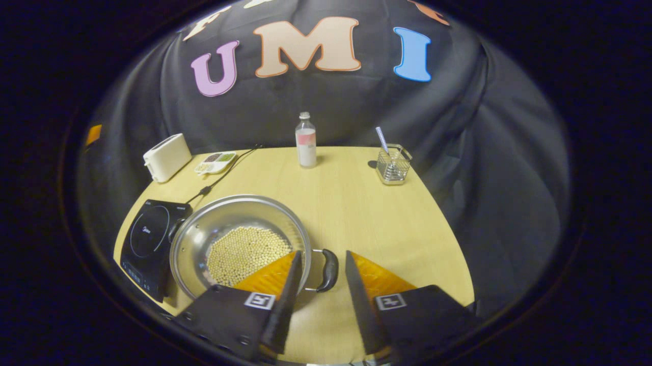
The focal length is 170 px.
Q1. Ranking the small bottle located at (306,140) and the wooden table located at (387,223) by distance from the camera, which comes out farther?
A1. the small bottle

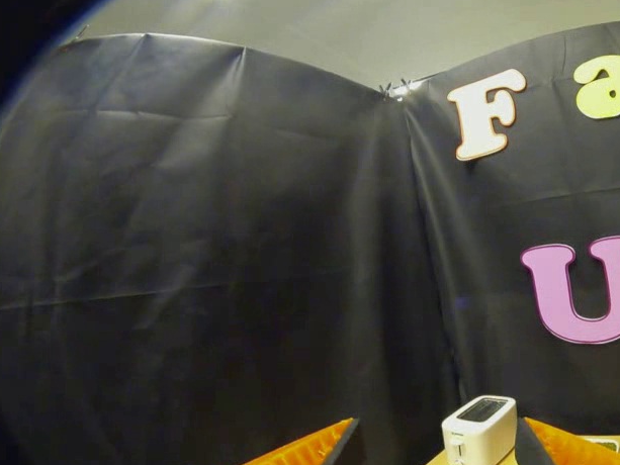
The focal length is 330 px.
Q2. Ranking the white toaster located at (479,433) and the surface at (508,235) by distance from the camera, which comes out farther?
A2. the surface at (508,235)

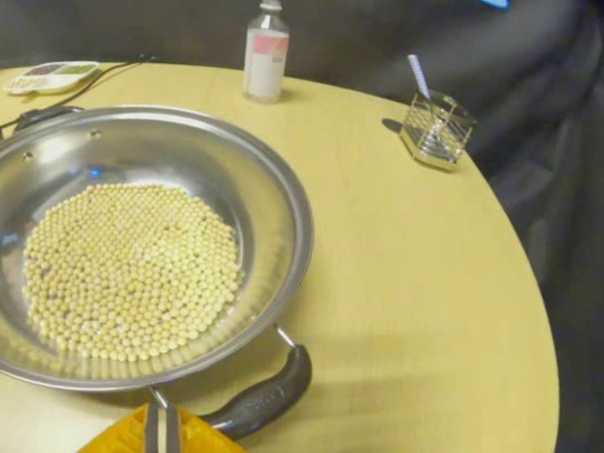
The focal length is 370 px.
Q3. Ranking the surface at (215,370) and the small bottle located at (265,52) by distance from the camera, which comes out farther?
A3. the small bottle located at (265,52)

